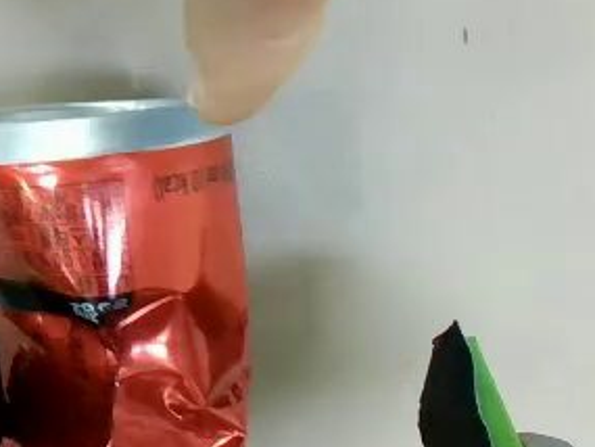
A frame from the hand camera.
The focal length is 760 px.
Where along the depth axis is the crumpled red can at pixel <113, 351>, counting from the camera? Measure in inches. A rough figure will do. about 5 in
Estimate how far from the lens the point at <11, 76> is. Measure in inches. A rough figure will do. about 6 in
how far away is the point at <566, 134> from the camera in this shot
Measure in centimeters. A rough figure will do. about 20 cm
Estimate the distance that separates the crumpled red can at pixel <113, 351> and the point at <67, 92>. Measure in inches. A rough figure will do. about 2 in
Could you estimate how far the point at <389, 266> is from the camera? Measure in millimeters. about 184 mm
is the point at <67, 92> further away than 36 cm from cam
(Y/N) N
